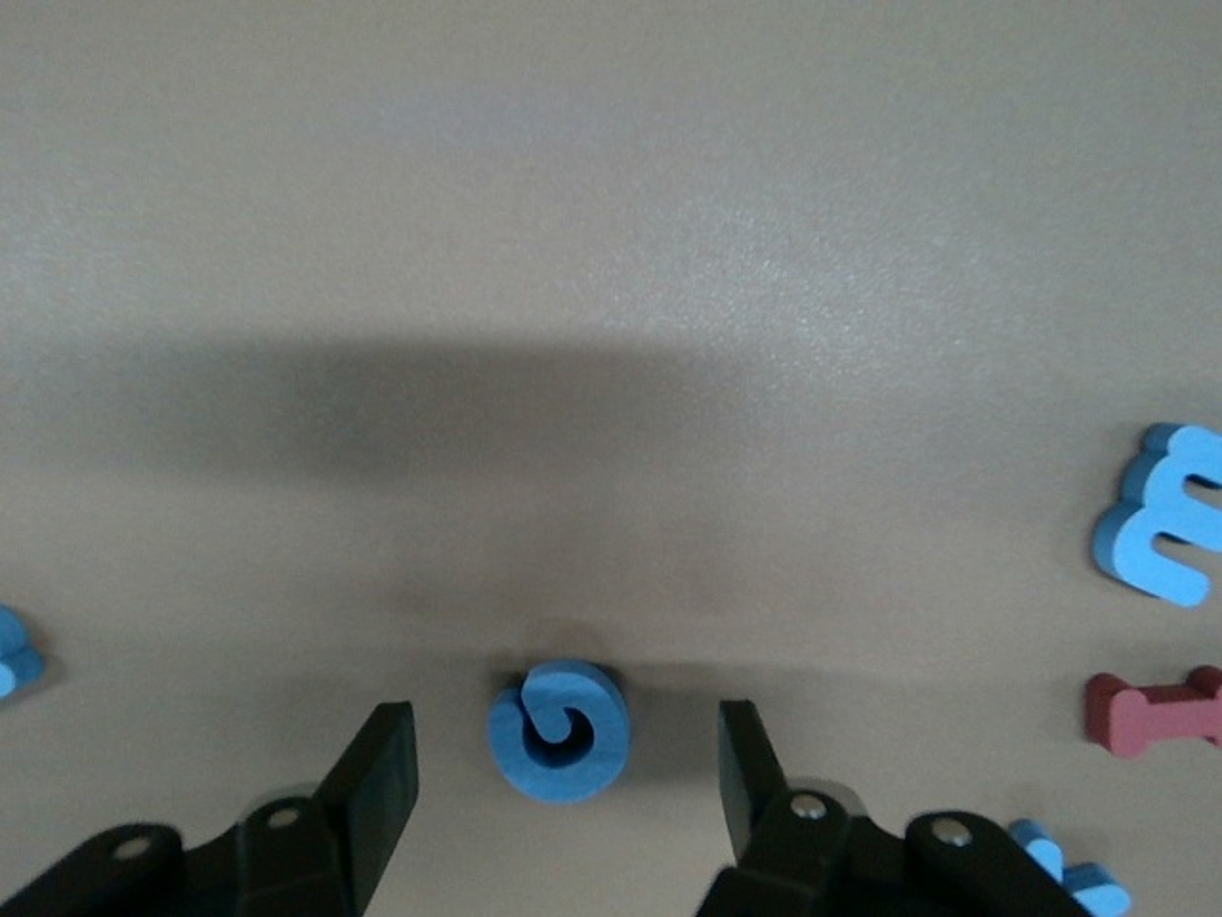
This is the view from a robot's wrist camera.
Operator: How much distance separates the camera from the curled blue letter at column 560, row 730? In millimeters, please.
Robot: I'd say 164 millimeters.
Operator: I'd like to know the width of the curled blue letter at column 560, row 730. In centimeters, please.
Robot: Around 3.1 centimeters, I'd say.
